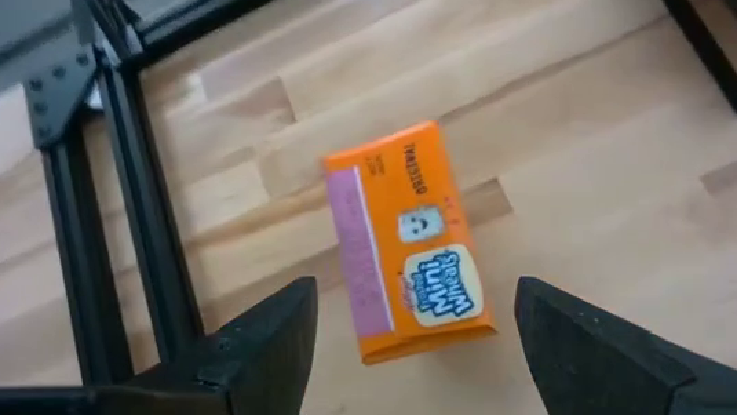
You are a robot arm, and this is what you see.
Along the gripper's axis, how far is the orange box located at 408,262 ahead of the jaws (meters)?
0.029
